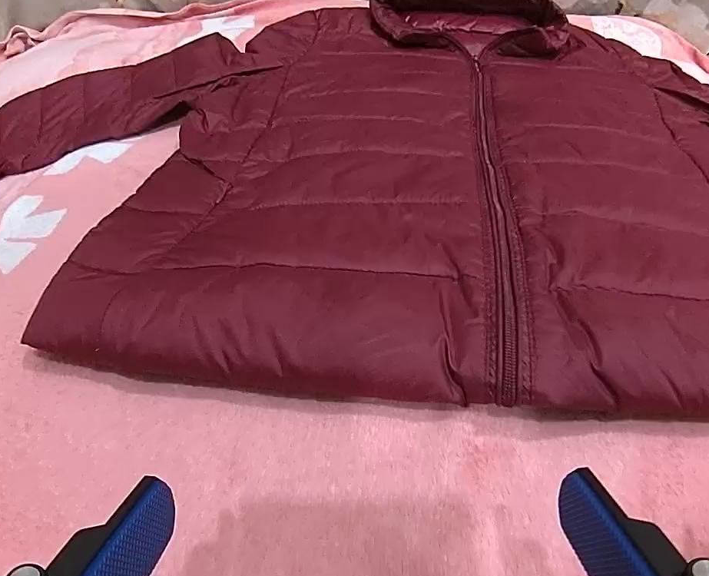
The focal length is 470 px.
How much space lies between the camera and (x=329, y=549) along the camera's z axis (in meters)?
0.154

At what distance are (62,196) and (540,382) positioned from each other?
402 millimetres

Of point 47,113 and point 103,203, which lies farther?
point 47,113

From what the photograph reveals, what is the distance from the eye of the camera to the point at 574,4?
55.6cm

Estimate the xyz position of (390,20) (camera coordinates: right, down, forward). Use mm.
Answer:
(41, -321, 496)

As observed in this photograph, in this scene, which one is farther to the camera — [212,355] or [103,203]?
[103,203]

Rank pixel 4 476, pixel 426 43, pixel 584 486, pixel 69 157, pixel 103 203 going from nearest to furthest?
pixel 584 486, pixel 4 476, pixel 103 203, pixel 69 157, pixel 426 43

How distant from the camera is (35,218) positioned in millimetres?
341

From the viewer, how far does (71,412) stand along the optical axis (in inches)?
8.05

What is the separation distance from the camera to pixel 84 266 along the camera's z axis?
0.823ft

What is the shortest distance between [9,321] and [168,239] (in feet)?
0.435

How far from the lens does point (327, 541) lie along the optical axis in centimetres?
15.6

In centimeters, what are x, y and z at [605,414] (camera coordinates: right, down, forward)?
(11.1, 5.4, 18.2)

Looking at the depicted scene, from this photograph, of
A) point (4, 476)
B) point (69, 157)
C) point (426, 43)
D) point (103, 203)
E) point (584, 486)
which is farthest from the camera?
point (426, 43)

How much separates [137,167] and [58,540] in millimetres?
315

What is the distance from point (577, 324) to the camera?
0.182m

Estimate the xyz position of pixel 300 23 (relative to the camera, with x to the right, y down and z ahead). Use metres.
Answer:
(-0.068, -0.335, 0.525)

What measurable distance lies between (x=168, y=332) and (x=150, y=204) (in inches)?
5.40

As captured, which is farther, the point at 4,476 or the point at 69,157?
the point at 69,157

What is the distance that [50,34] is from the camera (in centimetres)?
61.1

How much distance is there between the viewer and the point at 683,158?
296mm

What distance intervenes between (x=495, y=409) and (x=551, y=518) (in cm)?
5.4

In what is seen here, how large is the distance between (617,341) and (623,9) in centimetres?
65.7
